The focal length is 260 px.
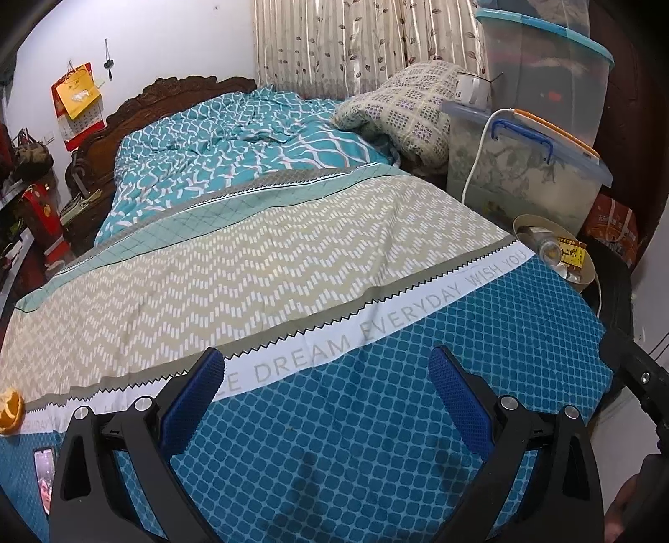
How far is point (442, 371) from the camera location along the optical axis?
0.098 meters

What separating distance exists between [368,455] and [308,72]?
2084 mm

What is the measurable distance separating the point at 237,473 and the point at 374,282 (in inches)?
9.99

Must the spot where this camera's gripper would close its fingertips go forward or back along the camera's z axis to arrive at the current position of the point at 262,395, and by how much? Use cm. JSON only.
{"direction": "forward", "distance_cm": 8.2}

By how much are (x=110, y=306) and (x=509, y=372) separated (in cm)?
55.2

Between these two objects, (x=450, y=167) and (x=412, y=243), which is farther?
(x=450, y=167)

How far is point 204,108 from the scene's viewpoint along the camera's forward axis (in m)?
1.477

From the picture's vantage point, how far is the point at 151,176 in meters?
0.785

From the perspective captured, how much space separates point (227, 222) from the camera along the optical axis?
0.457m

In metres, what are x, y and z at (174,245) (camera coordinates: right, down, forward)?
(-0.292, -0.067, 0.422)

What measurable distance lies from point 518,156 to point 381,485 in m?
0.654

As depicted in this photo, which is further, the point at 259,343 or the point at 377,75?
the point at 377,75

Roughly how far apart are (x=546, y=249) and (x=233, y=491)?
51.4cm

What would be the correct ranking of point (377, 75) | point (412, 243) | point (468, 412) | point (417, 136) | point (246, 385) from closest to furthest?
point (468, 412)
point (246, 385)
point (412, 243)
point (417, 136)
point (377, 75)

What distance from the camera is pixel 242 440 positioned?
181 mm

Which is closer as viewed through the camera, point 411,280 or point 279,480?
point 279,480

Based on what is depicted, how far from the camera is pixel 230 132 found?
114.0 centimetres

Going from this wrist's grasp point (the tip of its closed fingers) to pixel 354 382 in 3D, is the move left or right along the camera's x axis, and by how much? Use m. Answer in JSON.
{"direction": "right", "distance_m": 0.024}

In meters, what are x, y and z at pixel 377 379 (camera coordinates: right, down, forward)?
(0.045, 0.090, 0.219)

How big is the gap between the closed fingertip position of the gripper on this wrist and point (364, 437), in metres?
0.110

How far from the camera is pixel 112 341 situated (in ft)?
0.834

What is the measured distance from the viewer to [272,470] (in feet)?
0.532

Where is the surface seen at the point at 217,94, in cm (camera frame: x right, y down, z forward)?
(-94.0, -158.4, 159.9)

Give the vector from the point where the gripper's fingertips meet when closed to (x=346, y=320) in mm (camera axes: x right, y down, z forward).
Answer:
(20, 8, 139)

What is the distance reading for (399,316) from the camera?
26.9cm

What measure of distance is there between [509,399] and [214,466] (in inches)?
8.70

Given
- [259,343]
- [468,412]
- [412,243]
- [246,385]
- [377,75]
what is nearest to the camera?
[468,412]
